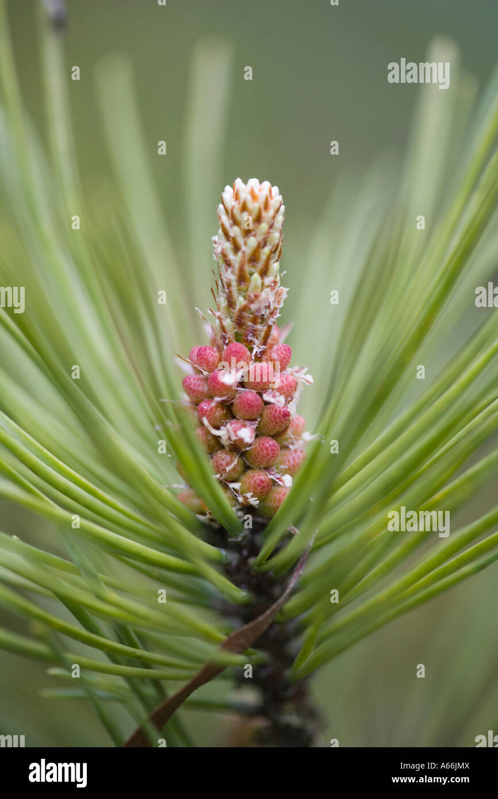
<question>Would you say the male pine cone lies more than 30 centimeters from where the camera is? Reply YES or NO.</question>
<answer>NO</answer>
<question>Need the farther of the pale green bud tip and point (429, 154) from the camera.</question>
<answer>That's point (429, 154).</answer>
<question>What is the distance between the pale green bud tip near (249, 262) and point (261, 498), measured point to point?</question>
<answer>That's roughly 3.8 centimeters.</answer>
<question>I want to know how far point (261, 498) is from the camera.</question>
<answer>Point (261, 498) sits about 14.6 centimeters away.</answer>
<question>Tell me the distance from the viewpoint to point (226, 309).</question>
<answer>It's about 14.8 centimeters away.</answer>
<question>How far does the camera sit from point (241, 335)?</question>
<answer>It's 14.9 centimeters away.</answer>
